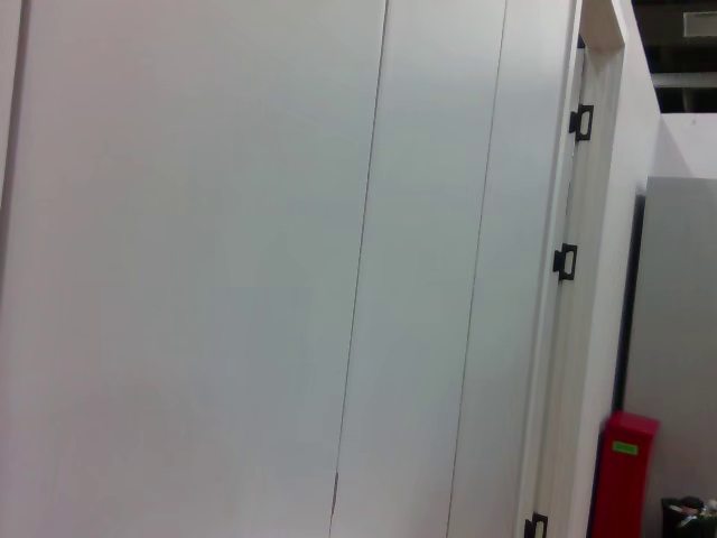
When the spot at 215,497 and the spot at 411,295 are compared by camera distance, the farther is the spot at 411,295.
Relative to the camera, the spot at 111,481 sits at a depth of 0.43 m.
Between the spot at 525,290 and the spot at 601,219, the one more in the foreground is the spot at 525,290.
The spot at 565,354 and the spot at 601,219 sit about 0.46 m from each other.
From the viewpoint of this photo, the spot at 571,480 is 2.13 m away.
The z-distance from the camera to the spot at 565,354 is 2.22 m.
